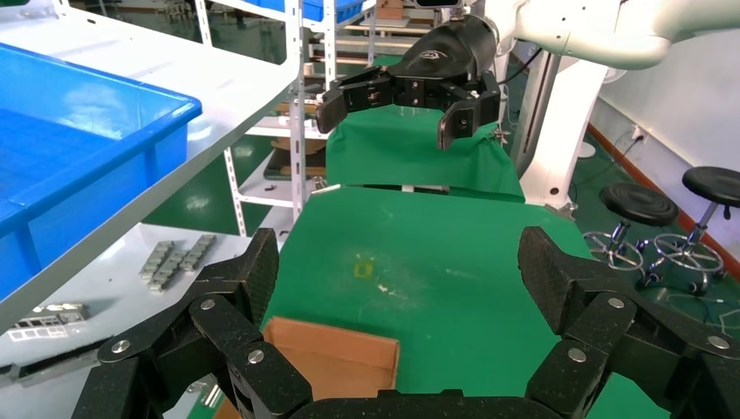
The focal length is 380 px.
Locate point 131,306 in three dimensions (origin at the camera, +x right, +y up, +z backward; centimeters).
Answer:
(-47.3, -18.3, -74.4)

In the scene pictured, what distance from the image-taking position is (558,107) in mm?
1796

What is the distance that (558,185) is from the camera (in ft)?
6.49

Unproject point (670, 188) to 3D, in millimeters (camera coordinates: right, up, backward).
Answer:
(2182, 183, -2738)

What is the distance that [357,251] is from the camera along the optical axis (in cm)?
72.0

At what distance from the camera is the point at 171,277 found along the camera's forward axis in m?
0.81

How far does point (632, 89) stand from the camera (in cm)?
329.7

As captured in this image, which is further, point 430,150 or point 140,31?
point 430,150

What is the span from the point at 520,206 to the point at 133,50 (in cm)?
86.3

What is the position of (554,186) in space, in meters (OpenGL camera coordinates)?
(0.963, 0.146, -1.985)

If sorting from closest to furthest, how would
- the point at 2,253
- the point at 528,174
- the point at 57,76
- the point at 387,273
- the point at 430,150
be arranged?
the point at 2,253 → the point at 57,76 → the point at 387,273 → the point at 430,150 → the point at 528,174

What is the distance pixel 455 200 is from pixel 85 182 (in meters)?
0.76

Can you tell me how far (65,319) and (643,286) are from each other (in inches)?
95.00

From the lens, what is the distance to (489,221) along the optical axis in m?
0.84

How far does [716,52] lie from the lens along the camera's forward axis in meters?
2.52

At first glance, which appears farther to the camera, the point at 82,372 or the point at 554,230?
the point at 554,230

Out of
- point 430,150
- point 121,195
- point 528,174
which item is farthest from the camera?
point 528,174

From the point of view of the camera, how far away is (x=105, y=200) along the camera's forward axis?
30.3cm

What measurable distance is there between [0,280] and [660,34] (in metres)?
0.74

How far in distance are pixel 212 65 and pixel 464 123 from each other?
57.6 centimetres

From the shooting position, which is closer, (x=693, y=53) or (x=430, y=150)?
(x=430, y=150)

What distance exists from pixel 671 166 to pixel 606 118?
39.56 inches

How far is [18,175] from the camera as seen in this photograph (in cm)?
34.4
